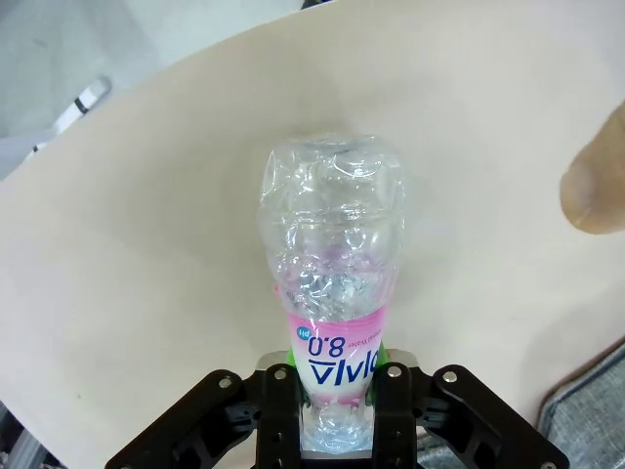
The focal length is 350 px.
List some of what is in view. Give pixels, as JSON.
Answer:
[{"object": "clear blue-capped bottle", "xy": [331, 263]}]

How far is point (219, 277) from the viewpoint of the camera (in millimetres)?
166

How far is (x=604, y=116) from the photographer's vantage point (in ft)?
0.460

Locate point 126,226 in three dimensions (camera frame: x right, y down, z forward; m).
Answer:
(-0.090, -0.007, 0.153)

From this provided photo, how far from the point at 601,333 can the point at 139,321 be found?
0.320 metres

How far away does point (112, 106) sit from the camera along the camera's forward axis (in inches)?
5.13

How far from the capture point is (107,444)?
0.730 ft

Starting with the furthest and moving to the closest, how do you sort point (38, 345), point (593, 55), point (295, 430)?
point (38, 345) > point (593, 55) > point (295, 430)

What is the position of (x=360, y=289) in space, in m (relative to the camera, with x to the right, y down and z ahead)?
(0.012, 0.013, 0.095)

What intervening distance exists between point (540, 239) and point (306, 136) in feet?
0.448

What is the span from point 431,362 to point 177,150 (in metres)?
0.178

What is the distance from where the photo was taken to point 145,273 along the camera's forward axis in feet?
0.535

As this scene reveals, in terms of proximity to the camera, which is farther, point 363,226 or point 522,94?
point 522,94

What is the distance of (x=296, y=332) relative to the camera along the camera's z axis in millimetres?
101

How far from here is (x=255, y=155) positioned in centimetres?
14.4

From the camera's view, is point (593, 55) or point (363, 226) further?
point (593, 55)

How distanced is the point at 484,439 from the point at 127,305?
17.5cm

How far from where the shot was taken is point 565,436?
19.1cm
